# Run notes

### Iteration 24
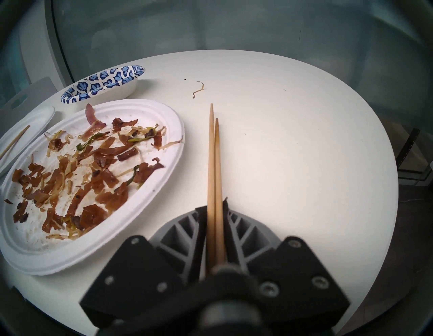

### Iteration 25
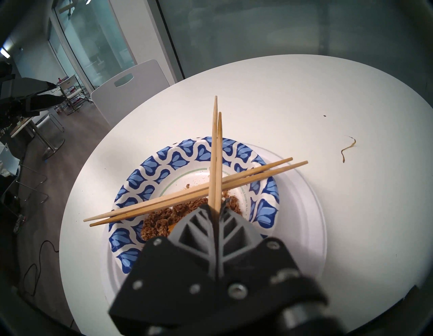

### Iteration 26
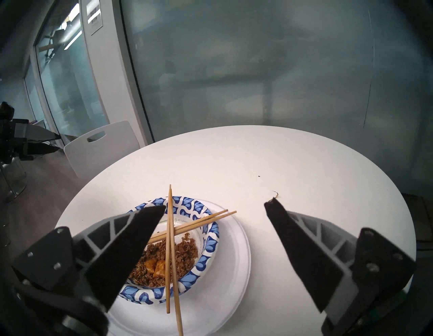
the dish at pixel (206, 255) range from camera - 20.3 centimeters.
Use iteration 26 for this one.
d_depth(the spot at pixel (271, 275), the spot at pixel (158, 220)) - 12.0 centimeters.
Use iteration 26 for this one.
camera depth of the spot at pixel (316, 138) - 58.6 centimeters.
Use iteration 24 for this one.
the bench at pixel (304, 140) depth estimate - 17.7 centimeters.
